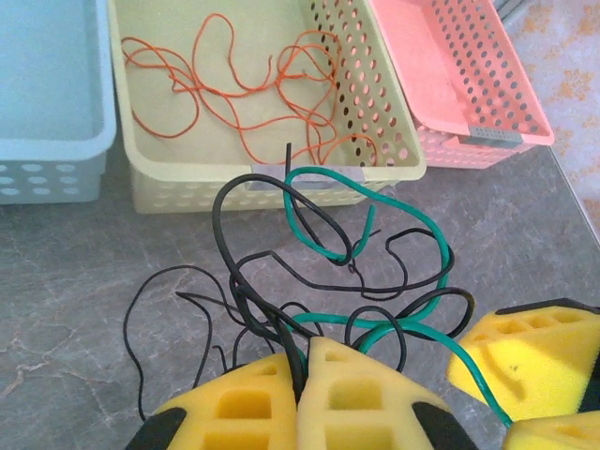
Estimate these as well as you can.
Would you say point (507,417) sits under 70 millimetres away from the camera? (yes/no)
no
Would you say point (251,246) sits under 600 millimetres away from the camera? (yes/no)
yes
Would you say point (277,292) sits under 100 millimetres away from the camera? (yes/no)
no
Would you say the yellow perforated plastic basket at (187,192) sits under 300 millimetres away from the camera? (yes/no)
yes
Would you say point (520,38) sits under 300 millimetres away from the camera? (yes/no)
no
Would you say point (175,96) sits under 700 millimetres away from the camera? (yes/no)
yes
